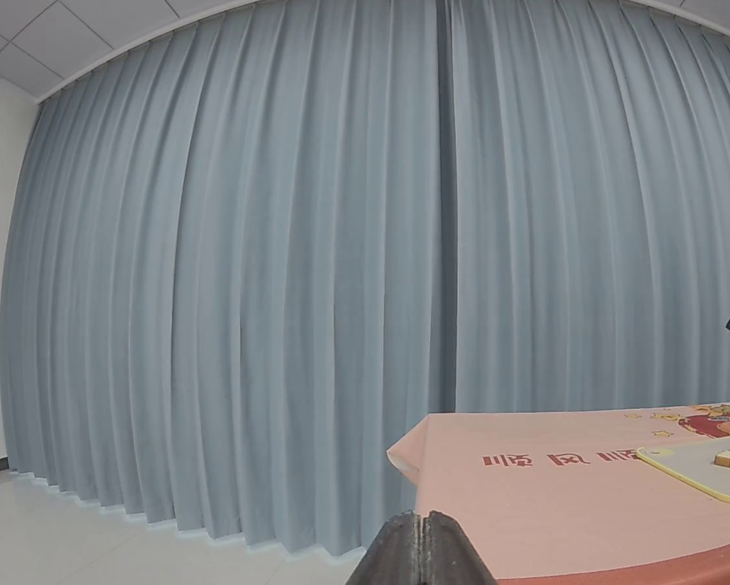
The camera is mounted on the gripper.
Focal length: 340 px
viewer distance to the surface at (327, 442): 1.2 metres
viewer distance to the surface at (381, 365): 1.2 metres
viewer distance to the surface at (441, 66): 1.4 metres
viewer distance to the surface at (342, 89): 1.4 metres
